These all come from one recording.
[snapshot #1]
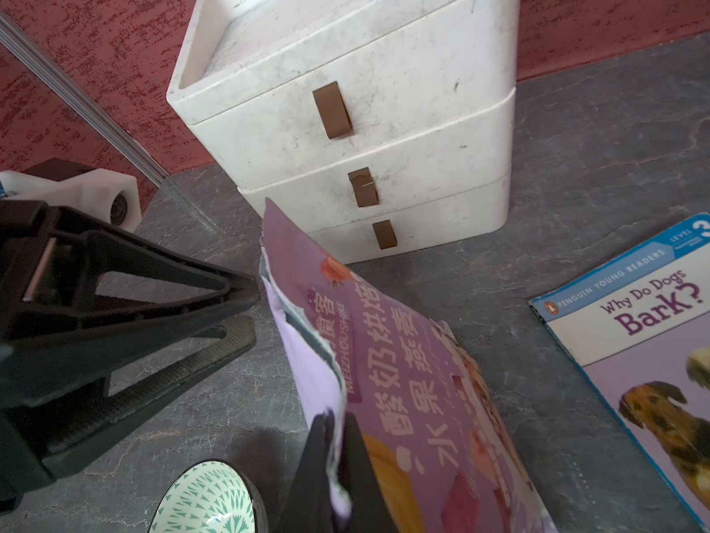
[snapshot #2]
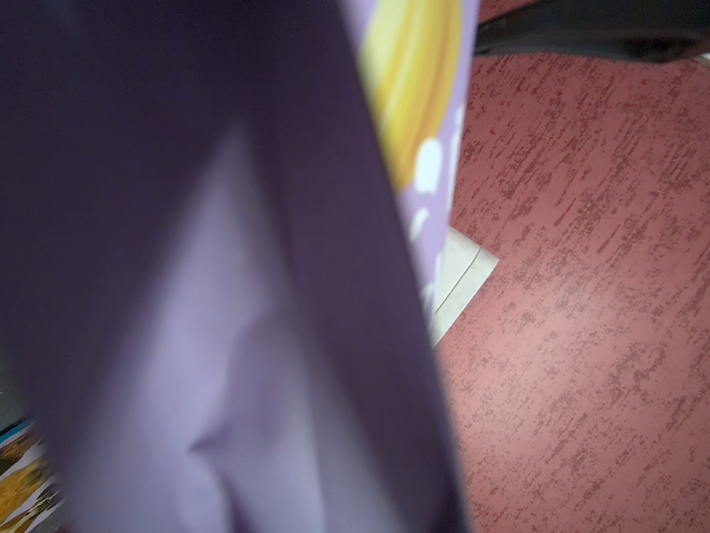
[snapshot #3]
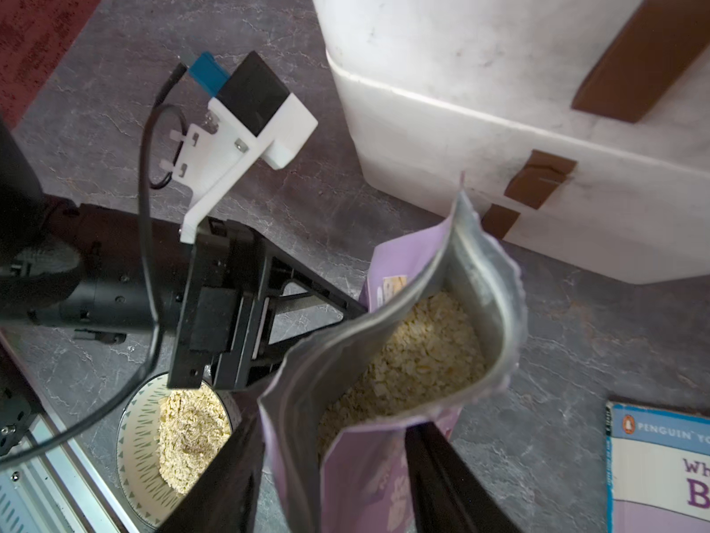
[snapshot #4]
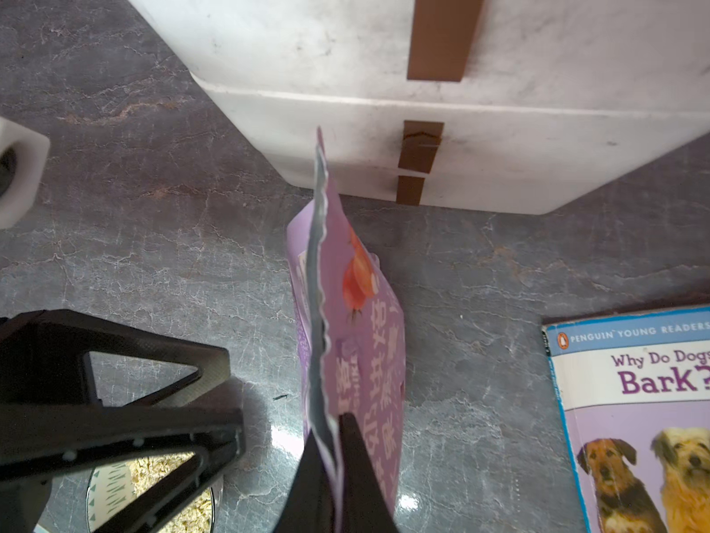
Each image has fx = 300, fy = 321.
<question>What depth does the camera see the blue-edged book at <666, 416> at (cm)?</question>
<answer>Around 25.0 centimetres.</answer>
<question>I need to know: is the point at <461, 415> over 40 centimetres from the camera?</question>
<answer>No.</answer>
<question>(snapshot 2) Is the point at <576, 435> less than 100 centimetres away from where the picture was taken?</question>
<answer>Yes.</answer>
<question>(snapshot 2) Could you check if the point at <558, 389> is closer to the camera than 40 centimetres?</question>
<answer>No.</answer>
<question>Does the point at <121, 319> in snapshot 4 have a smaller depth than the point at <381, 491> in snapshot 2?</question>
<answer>No.</answer>
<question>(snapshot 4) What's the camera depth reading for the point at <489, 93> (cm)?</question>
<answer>Around 13.3 centimetres.</answer>
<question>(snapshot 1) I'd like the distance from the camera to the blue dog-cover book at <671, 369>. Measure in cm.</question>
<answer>Around 24.5 centimetres.</answer>
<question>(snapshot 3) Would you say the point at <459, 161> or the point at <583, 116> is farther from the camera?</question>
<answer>The point at <459, 161>.</answer>
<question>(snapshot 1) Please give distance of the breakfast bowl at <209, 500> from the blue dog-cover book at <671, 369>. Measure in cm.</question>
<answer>Around 40.7 centimetres.</answer>
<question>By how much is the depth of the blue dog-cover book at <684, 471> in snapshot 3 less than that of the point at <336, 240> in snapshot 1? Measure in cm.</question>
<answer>12.9 centimetres.</answer>
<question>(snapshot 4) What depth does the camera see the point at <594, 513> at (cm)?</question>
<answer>Around 25.4 centimetres.</answer>
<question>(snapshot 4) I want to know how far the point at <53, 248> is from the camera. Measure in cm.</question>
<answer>Around 33.1 centimetres.</answer>
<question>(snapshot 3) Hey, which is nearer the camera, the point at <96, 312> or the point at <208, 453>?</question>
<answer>The point at <96, 312>.</answer>
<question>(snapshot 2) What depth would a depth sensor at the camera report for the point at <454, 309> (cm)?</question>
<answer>Around 32.5 centimetres.</answer>
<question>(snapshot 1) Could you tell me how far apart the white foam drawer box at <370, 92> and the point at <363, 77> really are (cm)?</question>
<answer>Around 1.2 centimetres.</answer>
